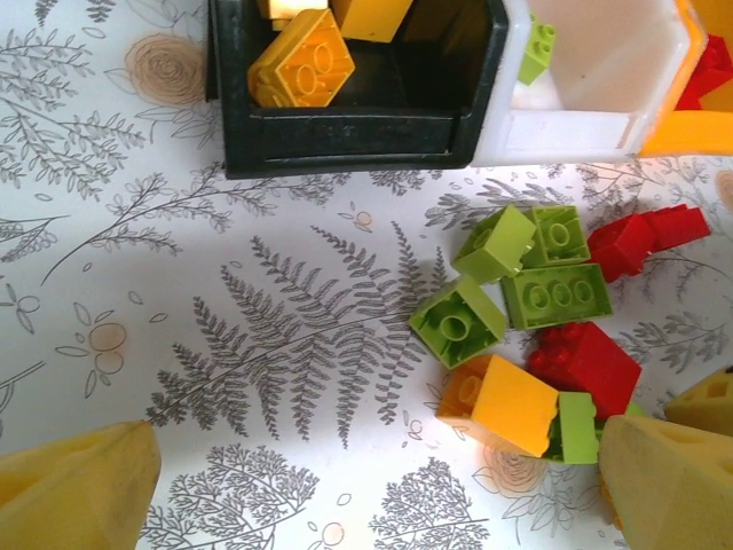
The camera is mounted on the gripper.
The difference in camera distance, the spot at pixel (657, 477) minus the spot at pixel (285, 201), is -13.9cm.
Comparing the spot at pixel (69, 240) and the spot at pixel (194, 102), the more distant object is the spot at pixel (194, 102).
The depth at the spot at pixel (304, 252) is 21.2cm.
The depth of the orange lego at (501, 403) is 19.2cm.
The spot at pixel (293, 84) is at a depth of 20.0cm.
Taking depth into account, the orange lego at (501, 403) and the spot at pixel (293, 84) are 16.8cm apart.
